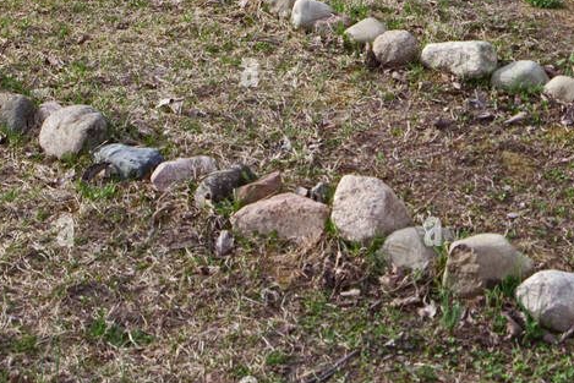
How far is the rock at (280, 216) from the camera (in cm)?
395.1
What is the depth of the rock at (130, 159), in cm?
420.7
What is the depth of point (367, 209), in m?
3.95
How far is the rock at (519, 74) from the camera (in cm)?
471.5
